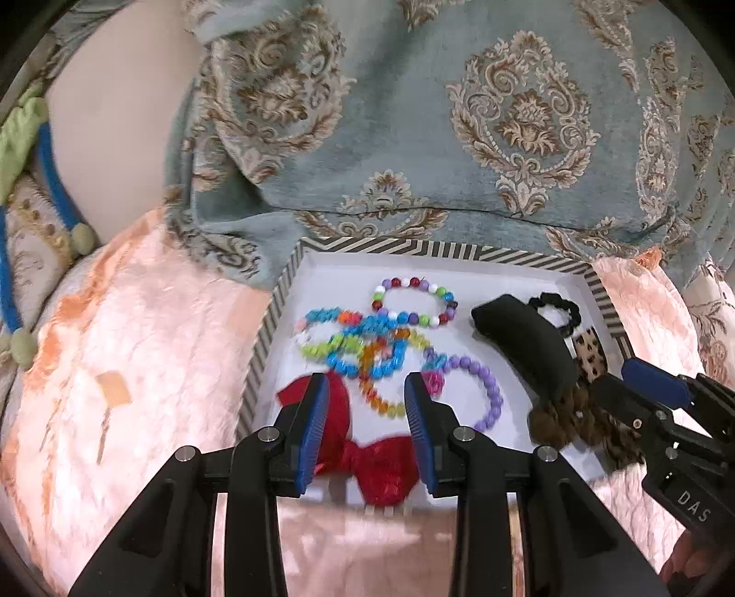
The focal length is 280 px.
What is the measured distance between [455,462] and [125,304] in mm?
365

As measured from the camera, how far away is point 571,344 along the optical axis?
8.77 inches

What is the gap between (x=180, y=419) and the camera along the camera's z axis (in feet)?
0.58

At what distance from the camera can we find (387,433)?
183mm

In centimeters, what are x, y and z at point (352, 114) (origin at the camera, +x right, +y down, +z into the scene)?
(-1.7, -20.6, 24.8)

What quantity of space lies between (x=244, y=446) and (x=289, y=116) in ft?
1.10

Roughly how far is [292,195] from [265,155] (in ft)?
0.19

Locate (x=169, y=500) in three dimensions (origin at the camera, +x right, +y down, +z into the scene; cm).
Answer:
(-5.1, 5.0, 4.6)

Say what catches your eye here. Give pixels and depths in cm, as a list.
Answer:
- glossy peach quilted bedspread (151, 349): 22.1 cm

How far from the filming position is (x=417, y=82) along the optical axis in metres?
0.23

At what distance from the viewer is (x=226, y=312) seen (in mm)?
251

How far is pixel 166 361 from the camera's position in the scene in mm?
216

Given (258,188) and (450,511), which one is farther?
(258,188)

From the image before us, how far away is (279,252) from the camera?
0.29m

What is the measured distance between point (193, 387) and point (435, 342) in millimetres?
204

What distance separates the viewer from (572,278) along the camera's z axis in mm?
265

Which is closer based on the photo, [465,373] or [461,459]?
[461,459]

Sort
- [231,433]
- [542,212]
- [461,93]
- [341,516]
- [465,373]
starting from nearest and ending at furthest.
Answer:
[341,516] → [231,433] → [465,373] → [461,93] → [542,212]
